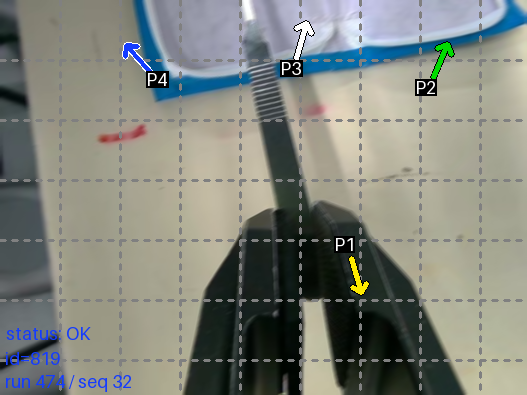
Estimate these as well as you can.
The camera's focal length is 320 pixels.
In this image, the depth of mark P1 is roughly 6.1 centimetres.
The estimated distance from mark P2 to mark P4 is 15.8 centimetres.
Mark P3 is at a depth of 15.7 centimetres.
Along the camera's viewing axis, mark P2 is 16.3 centimetres out.
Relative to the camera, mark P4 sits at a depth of 15.3 centimetres.
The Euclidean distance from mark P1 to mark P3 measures 14.0 centimetres.
